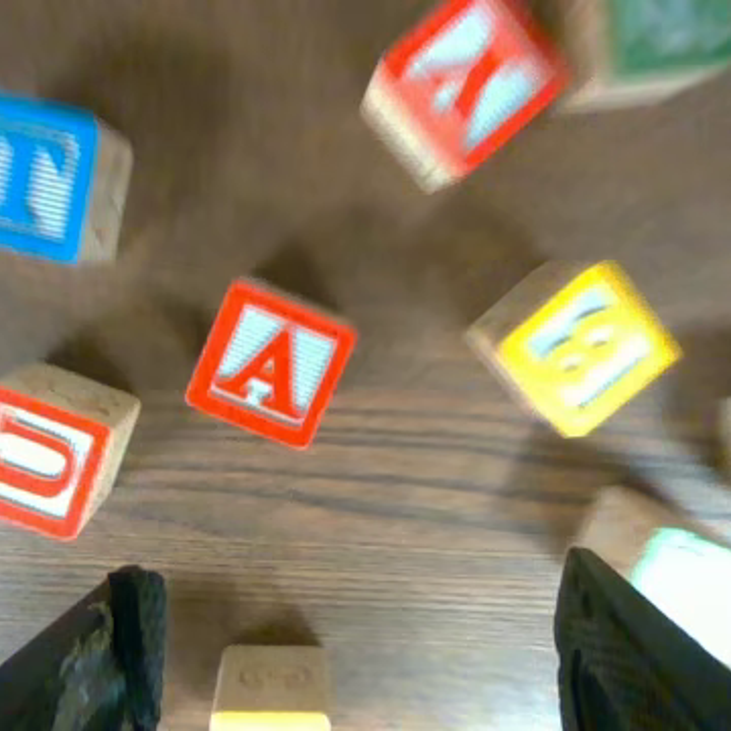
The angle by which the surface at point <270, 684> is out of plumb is 1 deg.
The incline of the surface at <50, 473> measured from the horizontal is 1 deg.
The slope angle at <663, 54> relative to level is 11 deg.
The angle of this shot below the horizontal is 79 deg.
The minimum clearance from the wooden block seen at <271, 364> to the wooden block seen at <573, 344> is 32 millimetres.
